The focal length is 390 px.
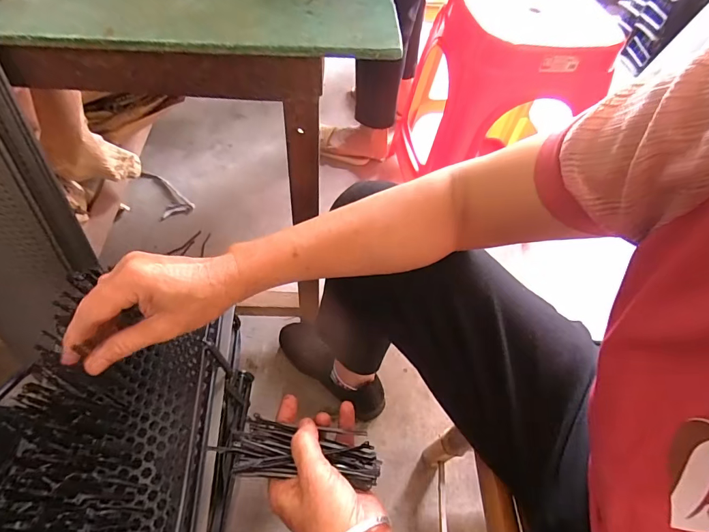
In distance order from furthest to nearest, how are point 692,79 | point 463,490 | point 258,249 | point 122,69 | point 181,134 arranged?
point 181,134 > point 463,490 > point 122,69 > point 258,249 > point 692,79

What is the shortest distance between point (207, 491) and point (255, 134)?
101.3cm

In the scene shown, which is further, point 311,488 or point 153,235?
point 153,235

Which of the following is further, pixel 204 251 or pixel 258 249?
pixel 204 251

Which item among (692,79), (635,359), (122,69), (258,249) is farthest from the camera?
(122,69)

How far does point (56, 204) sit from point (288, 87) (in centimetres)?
30.0

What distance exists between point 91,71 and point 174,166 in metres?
0.855

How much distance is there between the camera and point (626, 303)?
0.264 metres

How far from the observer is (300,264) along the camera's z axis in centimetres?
33.2

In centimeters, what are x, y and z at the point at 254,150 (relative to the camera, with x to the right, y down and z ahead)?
(-29.2, -33.8, 115.3)

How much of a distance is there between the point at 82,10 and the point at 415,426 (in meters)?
0.774

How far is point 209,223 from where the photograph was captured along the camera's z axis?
39.49 inches

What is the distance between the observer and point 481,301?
0.422m

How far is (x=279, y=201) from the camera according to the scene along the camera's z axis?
108.1cm

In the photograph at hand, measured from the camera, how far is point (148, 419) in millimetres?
343

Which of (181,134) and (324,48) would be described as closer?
(324,48)

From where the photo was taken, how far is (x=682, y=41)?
1.399 meters

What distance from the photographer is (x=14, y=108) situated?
15.04 inches

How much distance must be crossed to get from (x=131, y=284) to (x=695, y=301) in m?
0.350

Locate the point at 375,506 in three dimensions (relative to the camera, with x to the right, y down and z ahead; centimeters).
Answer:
(1.6, 17.8, 29.2)

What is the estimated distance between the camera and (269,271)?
32.6 cm

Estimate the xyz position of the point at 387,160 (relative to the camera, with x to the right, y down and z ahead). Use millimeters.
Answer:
(99, -315, 1179)

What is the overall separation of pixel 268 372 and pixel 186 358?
0.455 m
